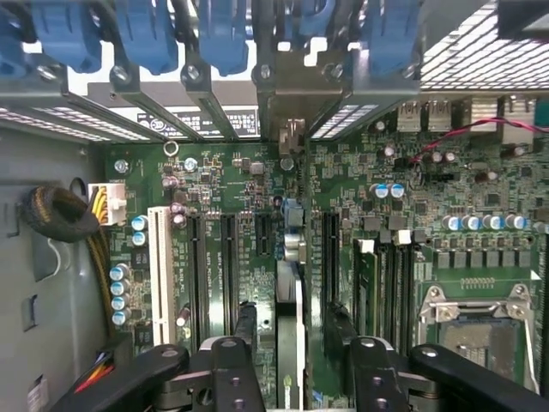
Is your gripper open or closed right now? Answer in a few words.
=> It is open.
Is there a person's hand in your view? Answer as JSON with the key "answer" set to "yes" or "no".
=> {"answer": "no"}
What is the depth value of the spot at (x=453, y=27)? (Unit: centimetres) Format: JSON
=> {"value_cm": 9}
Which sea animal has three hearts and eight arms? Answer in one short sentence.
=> The octopus has three hearts and eight arms.
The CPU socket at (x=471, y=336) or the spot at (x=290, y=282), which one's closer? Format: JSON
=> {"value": "spot at (x=290, y=282)"}
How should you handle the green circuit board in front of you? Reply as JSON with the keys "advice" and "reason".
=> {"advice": "Avoid pressing on or scraping the components, and ground yourself before touching it.", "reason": "Its small parts can be damaged by force or static electricity."}
